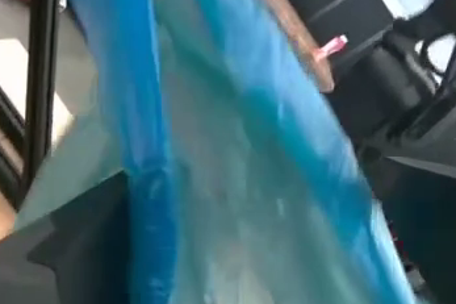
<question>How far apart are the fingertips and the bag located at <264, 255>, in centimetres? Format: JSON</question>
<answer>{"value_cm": 2.1}</answer>
